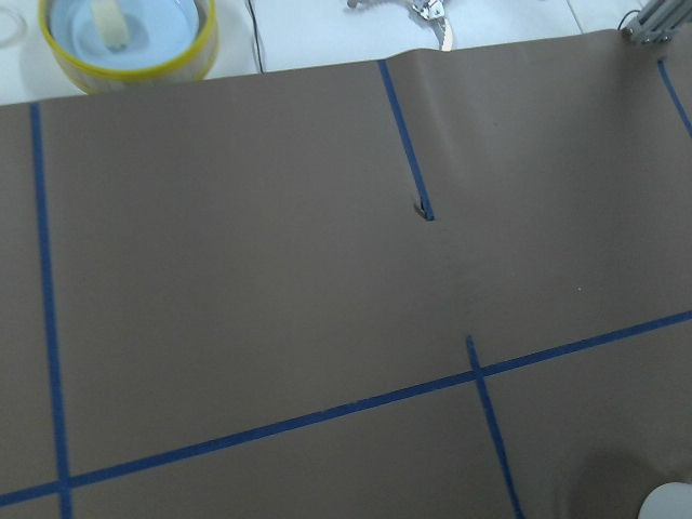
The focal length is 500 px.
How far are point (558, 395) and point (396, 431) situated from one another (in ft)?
0.590

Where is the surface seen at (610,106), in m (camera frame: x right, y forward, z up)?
(0.343, 0.650, 0.202)

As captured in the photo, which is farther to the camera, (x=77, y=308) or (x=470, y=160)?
(x=470, y=160)

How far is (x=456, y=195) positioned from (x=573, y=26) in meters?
0.465

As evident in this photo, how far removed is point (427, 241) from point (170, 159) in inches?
11.55

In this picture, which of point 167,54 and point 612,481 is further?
point 167,54

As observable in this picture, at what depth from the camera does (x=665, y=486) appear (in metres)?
0.510

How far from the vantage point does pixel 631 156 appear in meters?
0.633

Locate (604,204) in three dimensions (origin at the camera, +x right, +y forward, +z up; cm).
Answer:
(31.2, 60.5, 6.9)

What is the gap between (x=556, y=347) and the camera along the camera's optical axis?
0.542 meters

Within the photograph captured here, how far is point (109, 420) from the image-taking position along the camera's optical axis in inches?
17.98

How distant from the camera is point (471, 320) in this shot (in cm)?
53.7

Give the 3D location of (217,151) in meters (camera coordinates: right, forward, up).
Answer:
(-0.140, 0.550, 0.120)

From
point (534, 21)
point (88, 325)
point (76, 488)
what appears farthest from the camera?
point (534, 21)

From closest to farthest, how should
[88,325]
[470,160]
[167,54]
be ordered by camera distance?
[88,325]
[470,160]
[167,54]

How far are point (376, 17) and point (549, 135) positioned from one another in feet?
1.086

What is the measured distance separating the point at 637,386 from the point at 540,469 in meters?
0.148

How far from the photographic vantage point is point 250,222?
53.2 centimetres

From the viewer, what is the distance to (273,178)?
0.551 metres

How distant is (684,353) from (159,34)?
29.29 inches

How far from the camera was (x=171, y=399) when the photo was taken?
18.49 inches

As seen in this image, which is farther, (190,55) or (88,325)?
(190,55)

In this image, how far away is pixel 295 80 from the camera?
1.941ft
